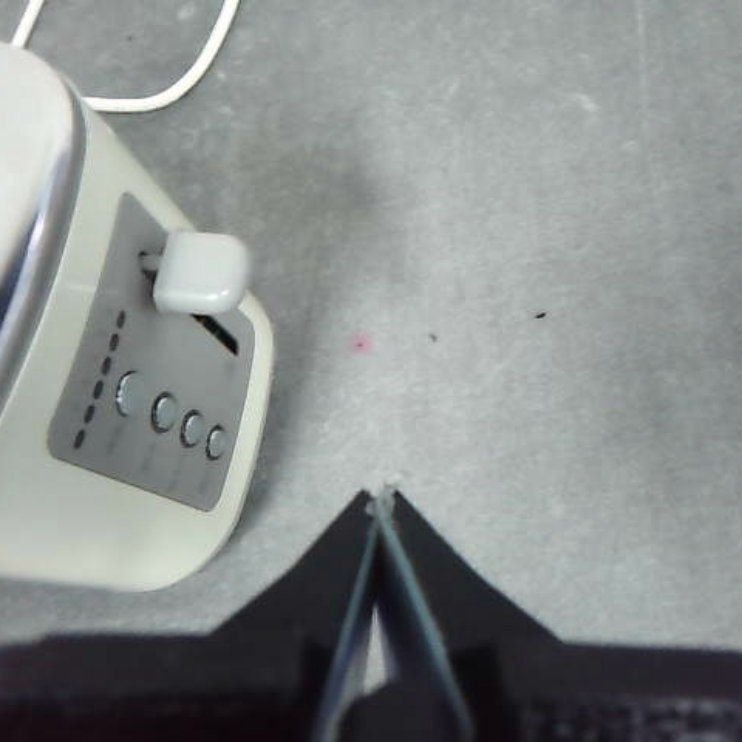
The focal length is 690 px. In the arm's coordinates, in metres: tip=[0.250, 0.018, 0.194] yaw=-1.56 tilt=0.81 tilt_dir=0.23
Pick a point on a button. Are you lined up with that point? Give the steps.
Button: at (164, 411)
Spot straight below the gripper: (479, 600)
Offset right in the picture: about -0.096 m
Offset up in the picture: about 0.051 m
Picture right, in the arm's axes = (cos(yaw), sin(yaw)) = (cos(-1.56), sin(-1.56)) = (0.011, -1.000)
Picture up, in the arm's axes = (-sin(yaw), cos(yaw)) = (1.000, 0.011)
Move = offset right * picture right + offset up * picture up = -0.096 * (0.011, -1.000) + 0.051 * (1.000, 0.011) = (0.050, 0.097) m
New position = tip + move = (0.250, 0.018) + (0.050, 0.097) = (0.300, 0.115) m
Distance to move = sqrt(0.050^2 + 0.097^2) = 0.109 m
Lined up (within 0.02 m)? 0.109 >= 0.02, so no
